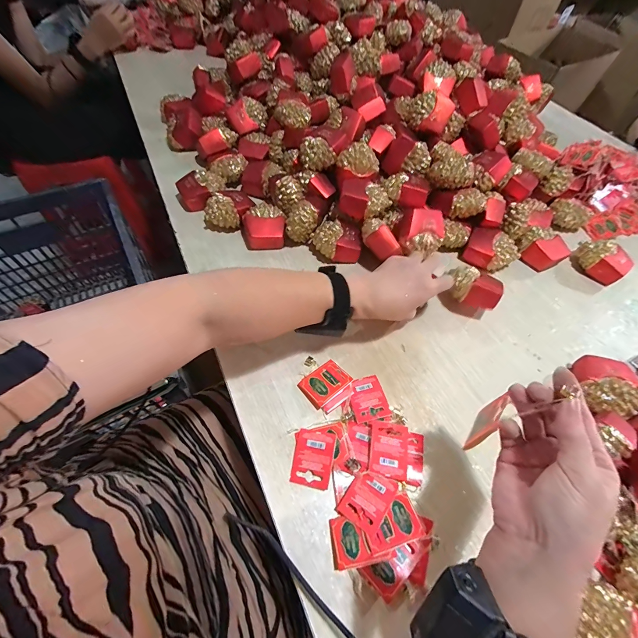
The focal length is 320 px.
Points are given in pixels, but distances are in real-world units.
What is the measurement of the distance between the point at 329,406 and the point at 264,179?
431 mm

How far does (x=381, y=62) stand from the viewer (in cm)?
69.1

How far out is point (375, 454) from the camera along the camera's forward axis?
362 millimetres

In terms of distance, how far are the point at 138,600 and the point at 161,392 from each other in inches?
22.29

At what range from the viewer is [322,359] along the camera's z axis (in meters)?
0.444

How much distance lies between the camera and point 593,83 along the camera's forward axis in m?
1.701

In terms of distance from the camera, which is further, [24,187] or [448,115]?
[24,187]

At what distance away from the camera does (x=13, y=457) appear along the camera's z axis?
166 mm

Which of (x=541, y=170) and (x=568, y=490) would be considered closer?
(x=568, y=490)

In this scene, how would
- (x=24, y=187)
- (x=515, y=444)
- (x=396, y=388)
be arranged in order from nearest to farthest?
(x=515, y=444)
(x=396, y=388)
(x=24, y=187)

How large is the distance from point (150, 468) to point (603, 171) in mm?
996

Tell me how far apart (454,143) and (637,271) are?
419 mm

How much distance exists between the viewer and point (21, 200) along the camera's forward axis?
1.046 meters

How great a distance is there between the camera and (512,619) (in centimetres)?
21.0

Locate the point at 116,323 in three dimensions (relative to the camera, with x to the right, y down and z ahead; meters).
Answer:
(-0.149, 0.003, 0.232)

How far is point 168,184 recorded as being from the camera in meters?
0.618

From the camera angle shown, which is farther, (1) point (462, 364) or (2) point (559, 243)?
(2) point (559, 243)

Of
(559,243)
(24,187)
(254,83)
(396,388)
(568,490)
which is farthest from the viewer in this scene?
(24,187)

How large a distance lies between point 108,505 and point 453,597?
0.246 meters

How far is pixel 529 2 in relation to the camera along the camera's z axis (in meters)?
1.519

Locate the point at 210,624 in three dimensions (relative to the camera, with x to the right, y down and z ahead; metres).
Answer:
(-0.122, 0.345, 0.357)

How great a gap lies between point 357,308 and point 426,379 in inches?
6.19

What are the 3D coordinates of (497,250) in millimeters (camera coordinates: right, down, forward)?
(301, -115, 531)
